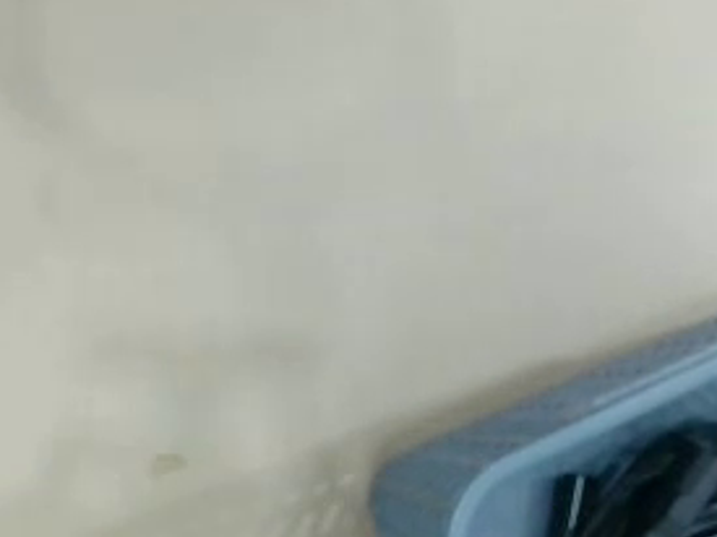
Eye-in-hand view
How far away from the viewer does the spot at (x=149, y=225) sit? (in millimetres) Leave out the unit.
344
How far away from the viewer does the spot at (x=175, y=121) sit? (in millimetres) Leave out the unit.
351
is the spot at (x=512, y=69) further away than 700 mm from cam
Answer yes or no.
No.
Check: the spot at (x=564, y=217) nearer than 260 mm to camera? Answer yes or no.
No.
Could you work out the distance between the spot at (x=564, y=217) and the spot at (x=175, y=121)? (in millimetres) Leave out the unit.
159
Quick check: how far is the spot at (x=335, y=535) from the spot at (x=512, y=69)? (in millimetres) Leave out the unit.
200
